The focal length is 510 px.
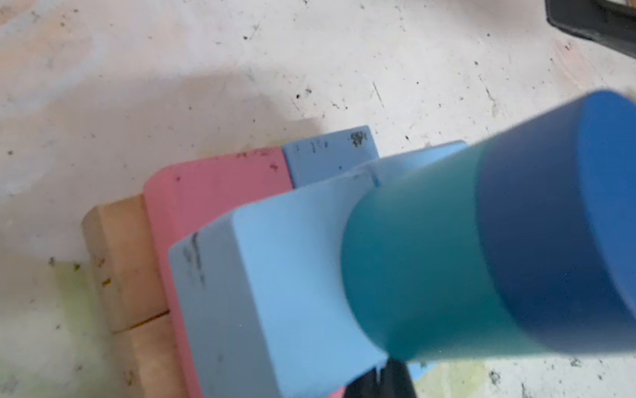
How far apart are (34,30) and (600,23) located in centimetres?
15.1

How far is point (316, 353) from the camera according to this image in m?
0.085

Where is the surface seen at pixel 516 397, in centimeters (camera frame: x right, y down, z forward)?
(7.1, 6.4, 19.1)

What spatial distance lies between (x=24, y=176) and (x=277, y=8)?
88 millimetres

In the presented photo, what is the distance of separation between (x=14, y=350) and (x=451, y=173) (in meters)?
0.095

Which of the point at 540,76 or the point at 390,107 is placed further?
the point at 540,76

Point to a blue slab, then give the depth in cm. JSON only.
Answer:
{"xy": [328, 149], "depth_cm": 13.3}

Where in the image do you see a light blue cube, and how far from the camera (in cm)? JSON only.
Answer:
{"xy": [270, 302], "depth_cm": 8.2}

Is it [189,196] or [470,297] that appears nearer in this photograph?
[470,297]

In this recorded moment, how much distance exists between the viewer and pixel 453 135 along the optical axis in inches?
8.08

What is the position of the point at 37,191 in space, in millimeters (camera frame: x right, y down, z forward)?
(-61, -3, 125)

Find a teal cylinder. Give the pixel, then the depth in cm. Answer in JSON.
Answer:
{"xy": [412, 287], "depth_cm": 7.6}

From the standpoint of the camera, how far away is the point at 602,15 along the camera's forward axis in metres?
0.136

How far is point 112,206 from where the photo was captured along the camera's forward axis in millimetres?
118

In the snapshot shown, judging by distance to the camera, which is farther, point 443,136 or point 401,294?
point 443,136

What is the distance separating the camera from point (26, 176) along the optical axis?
4.89 inches

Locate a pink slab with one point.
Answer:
(213,214)

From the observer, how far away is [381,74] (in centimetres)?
19.1

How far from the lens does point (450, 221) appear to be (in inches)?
2.72

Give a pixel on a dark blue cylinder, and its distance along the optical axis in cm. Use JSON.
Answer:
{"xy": [604, 229], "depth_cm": 5.3}

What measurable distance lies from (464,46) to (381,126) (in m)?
0.072

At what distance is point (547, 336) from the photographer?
6.3cm
